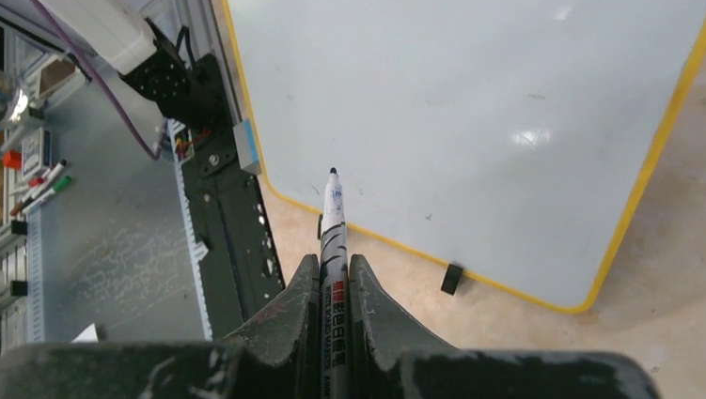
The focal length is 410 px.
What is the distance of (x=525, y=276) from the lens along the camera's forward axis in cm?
32.8

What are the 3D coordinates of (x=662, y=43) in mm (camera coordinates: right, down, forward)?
(152, -77, 201)

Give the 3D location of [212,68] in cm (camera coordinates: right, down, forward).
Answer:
(-21.2, -19.9, 61.6)

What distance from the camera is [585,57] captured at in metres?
0.224

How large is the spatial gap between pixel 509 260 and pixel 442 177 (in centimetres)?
8.7

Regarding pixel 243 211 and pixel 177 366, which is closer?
pixel 177 366

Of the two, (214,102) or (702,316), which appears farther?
(214,102)

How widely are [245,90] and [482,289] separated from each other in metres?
0.302

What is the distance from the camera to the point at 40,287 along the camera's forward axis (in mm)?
690

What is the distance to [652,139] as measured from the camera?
0.224 meters

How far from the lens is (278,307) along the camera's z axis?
9.5cm

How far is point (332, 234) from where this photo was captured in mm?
151

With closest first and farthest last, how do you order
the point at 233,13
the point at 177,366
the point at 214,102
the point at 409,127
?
the point at 177,366, the point at 409,127, the point at 233,13, the point at 214,102

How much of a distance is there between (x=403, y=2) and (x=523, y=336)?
0.291 meters

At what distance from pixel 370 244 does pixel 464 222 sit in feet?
0.435

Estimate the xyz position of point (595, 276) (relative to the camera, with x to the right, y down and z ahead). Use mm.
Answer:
(174, 55, 289)

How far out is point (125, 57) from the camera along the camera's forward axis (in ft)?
1.470

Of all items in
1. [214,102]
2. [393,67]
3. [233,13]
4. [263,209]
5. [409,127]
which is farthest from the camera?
[214,102]

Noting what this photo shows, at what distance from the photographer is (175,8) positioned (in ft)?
2.321

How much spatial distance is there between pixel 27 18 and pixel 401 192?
30.37 inches

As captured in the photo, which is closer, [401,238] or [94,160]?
[401,238]

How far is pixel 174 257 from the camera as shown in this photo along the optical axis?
563mm

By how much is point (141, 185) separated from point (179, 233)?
5.01 inches
